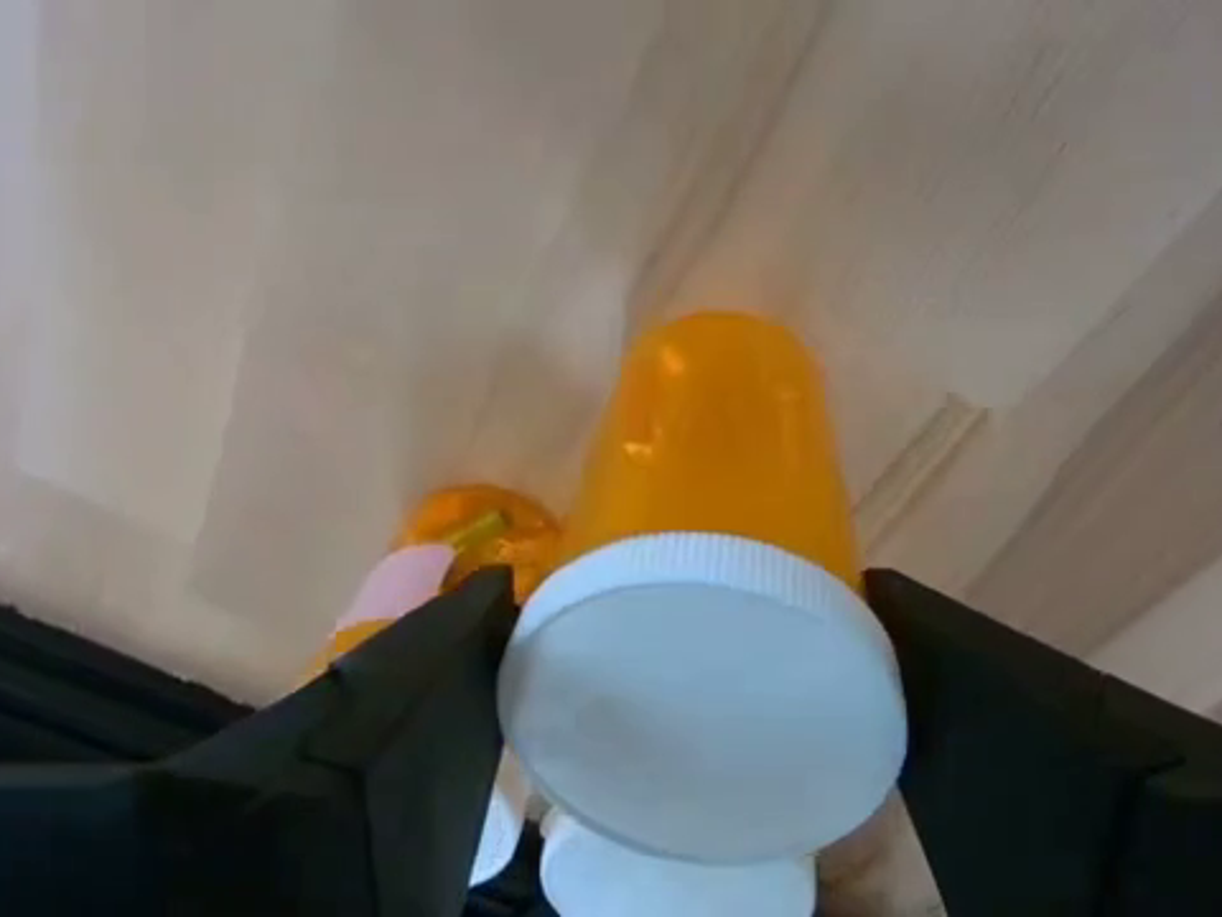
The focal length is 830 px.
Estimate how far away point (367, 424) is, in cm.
18.1
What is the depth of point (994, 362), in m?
0.155
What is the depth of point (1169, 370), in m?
0.151
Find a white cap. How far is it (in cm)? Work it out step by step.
Location: (703, 699)
Endpoints: (500, 697), (899, 697)
Size in the image = 899 − 500 = 399 px
Physical size ≈ 4.0 cm
Depth = focal length × physical size ÷ size in the image = 830 × 4.0 ÷ 399 = 8.3 cm
